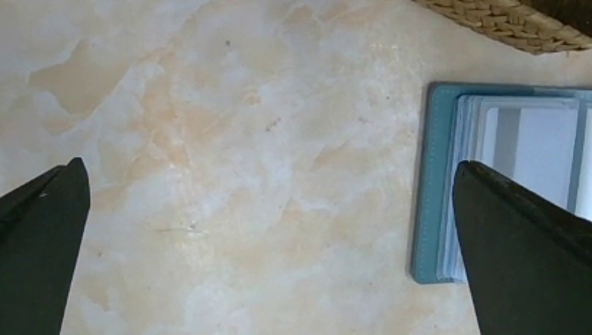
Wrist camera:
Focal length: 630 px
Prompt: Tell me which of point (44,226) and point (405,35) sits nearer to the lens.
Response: Point (44,226), I think.

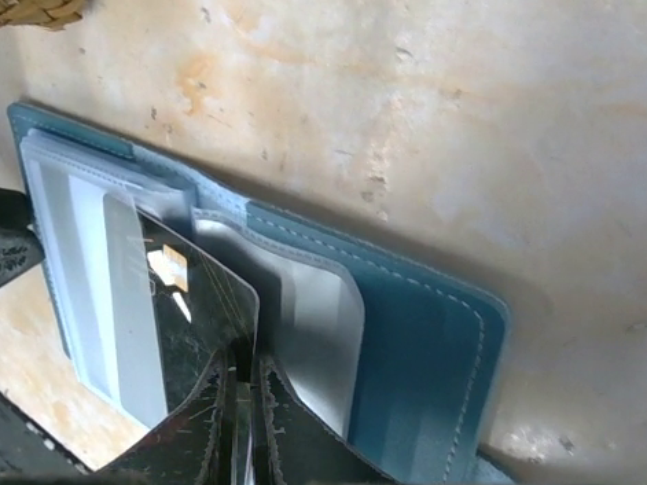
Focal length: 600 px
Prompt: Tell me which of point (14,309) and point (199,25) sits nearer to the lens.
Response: Point (199,25), I think.

